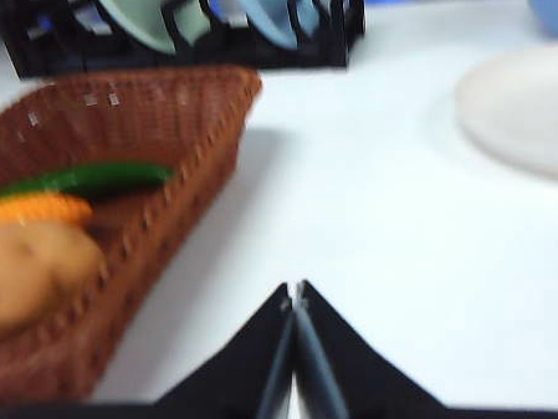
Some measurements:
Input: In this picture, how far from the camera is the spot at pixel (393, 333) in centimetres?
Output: 26.8 cm.
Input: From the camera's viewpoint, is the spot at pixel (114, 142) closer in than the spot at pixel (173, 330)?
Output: No.
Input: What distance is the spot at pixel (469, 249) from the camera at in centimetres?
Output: 30.9 cm.
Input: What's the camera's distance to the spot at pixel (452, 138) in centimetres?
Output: 41.5 cm.
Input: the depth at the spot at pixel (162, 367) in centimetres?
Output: 27.3 cm.
